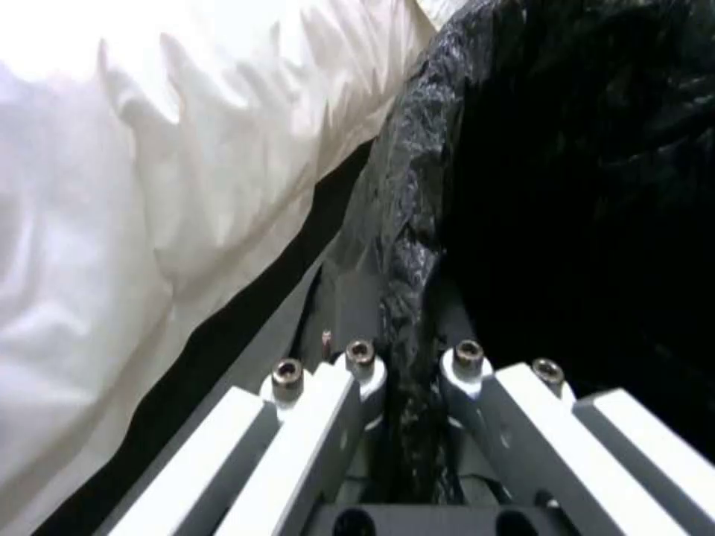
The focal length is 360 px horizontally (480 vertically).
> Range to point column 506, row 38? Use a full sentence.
The camera is separated from point column 506, row 38 by 14.0 centimetres.
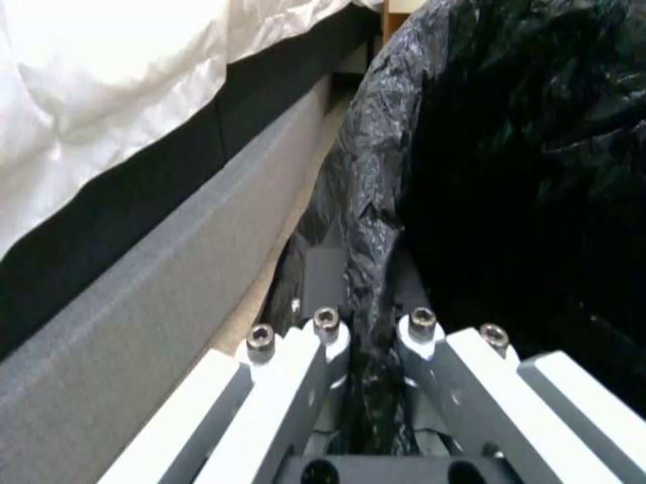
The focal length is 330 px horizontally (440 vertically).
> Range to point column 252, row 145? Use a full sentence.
The camera is separated from point column 252, row 145 by 61.3 centimetres.
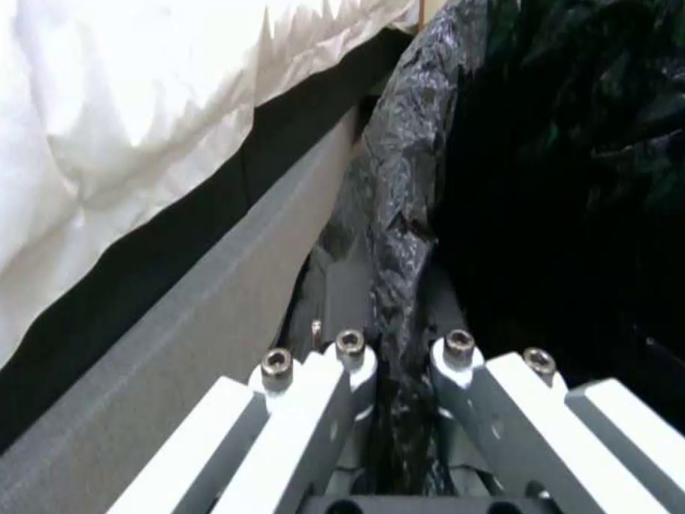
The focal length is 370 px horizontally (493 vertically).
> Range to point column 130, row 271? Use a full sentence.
The camera is separated from point column 130, row 271 by 38.5 centimetres.
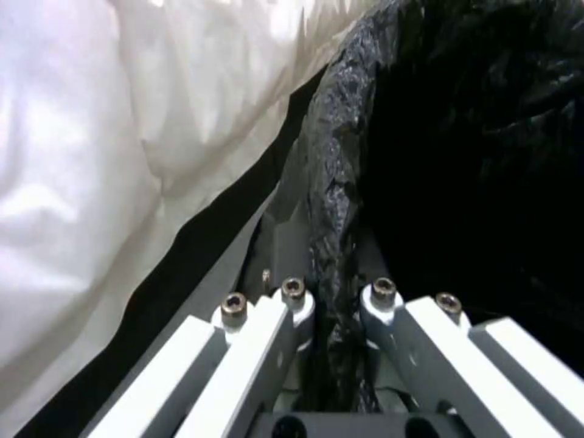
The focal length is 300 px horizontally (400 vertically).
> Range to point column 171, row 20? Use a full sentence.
The camera is separated from point column 171, row 20 by 23.7 centimetres.
